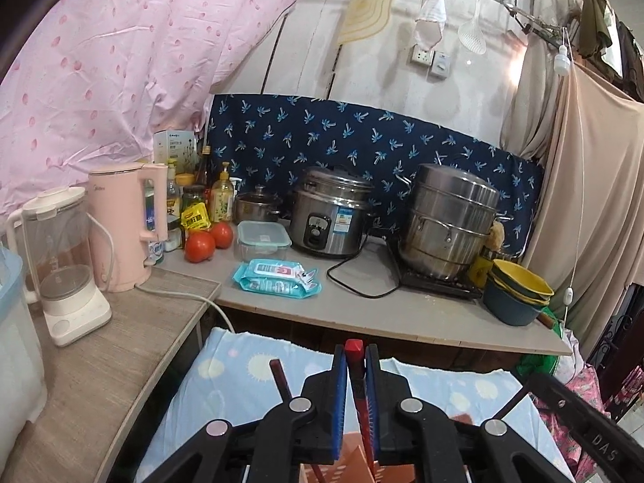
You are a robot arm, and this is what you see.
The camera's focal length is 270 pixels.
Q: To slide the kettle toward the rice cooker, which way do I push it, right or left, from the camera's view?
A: Right
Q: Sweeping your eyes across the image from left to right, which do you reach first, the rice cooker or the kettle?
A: The kettle
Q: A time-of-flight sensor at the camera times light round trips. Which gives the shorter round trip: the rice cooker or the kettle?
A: The kettle
